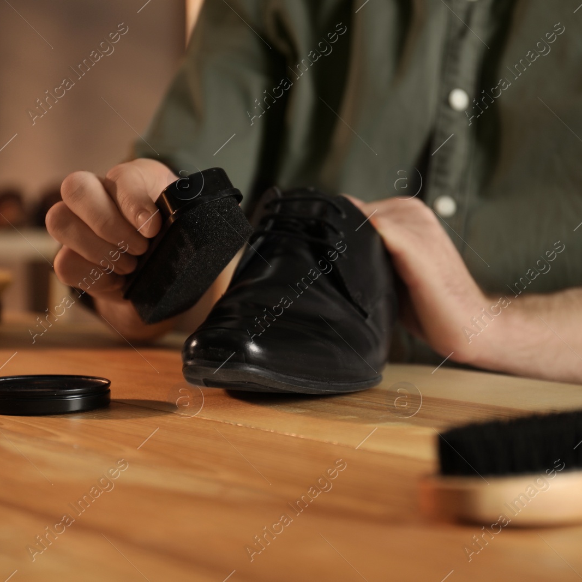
the shoe brush at [187, 244] max extent: 9.8 cm
more remote of the shoe brush at [187, 244] and the black brush bristles at [579, 438]: the shoe brush
the shoe polish tin at [41, 394] depth estimate: 58.2 cm
the black leather shoe at [300, 304] depth from viewpoint: 65.6 cm
grip width for the black leather shoe at [300, 304]: 11.0 cm
breadth of the shoe brush at [187, 244]: 4.4 cm
